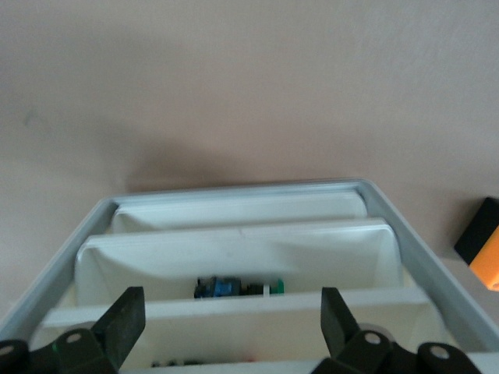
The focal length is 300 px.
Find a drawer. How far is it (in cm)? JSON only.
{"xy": [234, 261], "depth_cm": 25.9}
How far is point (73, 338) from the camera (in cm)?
10.5
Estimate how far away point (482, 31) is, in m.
0.252
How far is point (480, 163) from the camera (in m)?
0.308
